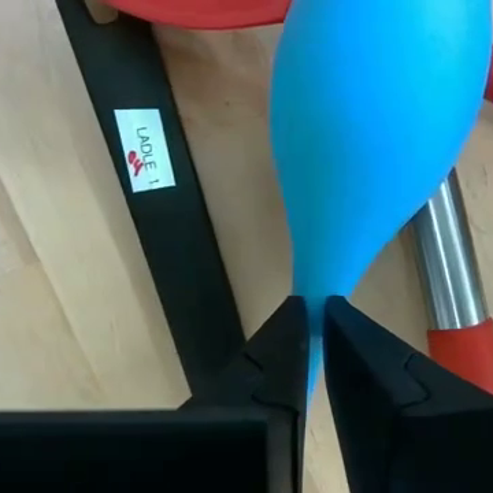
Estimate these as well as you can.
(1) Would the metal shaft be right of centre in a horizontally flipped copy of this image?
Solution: no
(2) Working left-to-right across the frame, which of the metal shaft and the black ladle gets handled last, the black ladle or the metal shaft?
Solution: the metal shaft
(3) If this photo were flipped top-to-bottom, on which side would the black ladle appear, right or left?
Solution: left
